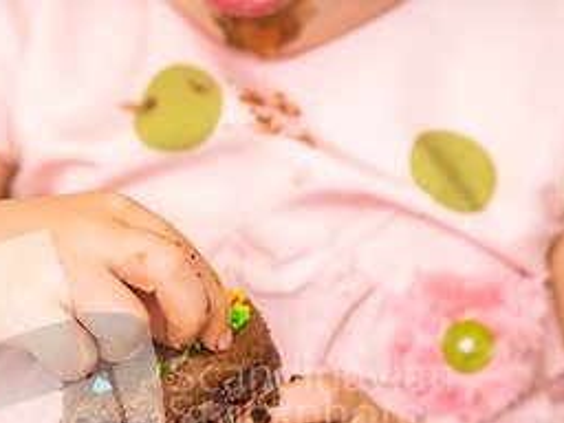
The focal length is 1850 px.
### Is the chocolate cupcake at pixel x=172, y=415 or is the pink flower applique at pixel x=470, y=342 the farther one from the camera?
the pink flower applique

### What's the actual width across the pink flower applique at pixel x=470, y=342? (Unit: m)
0.06 meters

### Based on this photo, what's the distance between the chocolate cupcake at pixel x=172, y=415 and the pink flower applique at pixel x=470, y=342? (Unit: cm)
14 centimeters

